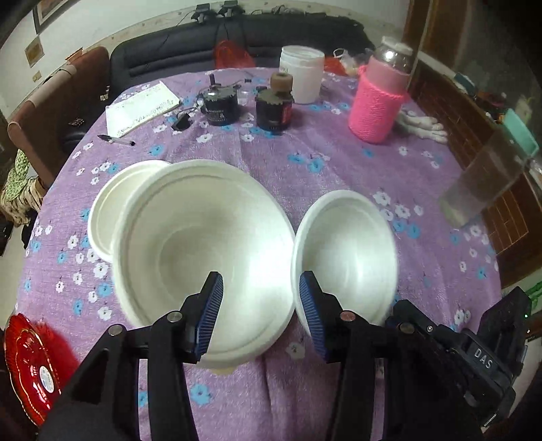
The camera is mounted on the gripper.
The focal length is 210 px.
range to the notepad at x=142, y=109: 36.7 centimeters
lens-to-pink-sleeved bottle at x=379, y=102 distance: 23.2 centimeters
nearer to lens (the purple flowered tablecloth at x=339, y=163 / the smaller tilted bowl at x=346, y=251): the smaller tilted bowl
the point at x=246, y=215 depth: 17.6 centimeters
